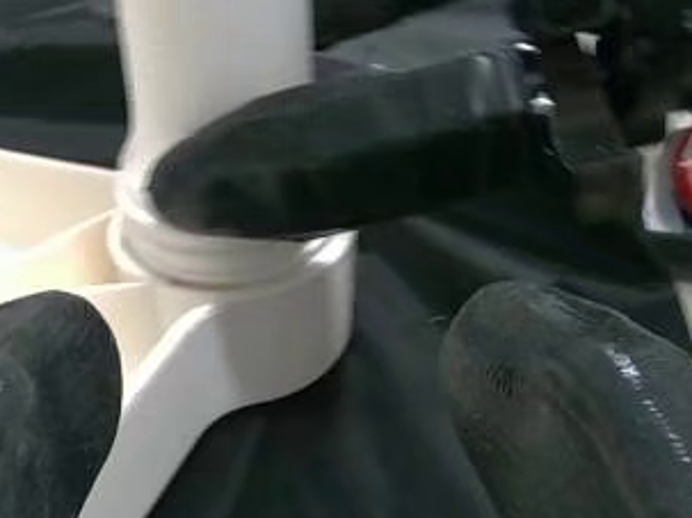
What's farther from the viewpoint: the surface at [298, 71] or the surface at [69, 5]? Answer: I think the surface at [69, 5].
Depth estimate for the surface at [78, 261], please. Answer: It's 21.2cm away.
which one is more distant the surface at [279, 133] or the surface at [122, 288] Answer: I'd go with the surface at [122, 288].
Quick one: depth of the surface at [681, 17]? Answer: Somewhere near 16.3cm.
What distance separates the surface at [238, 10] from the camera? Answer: 16.8cm, roughly.
